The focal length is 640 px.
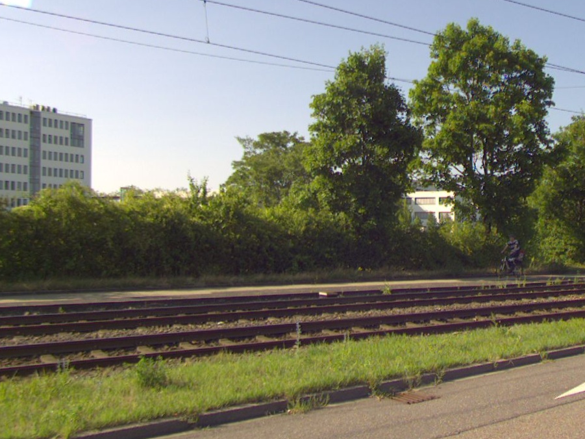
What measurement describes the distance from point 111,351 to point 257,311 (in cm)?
407

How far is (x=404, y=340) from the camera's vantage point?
29.9 ft

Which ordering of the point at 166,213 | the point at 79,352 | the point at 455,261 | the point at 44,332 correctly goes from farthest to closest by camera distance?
the point at 455,261
the point at 166,213
the point at 44,332
the point at 79,352

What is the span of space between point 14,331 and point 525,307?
10.7 metres

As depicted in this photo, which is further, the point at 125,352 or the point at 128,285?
the point at 128,285

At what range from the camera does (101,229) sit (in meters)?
20.9

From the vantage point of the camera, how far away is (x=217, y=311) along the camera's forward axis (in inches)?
574

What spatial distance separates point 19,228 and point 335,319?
1220cm

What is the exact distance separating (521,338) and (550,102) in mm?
23503

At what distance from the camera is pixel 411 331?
1098cm

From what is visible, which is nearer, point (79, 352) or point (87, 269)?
point (79, 352)

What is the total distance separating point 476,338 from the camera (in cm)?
907

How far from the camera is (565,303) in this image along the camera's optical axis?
50.8 ft

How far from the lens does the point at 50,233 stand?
2037 centimetres

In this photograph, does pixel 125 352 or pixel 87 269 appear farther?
pixel 87 269

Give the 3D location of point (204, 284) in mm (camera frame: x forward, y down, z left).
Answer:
(21636, 2082, 2856)

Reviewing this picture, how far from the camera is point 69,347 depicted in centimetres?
963

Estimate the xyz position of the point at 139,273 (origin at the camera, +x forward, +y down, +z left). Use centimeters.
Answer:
(2203, 173, 502)

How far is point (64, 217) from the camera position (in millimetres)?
20391

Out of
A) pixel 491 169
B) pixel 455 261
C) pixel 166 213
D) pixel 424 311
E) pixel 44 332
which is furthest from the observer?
pixel 491 169

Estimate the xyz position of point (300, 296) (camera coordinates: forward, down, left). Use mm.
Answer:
(16926, 1938, -219)

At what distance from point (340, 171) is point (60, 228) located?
38.1 feet

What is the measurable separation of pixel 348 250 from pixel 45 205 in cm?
1139
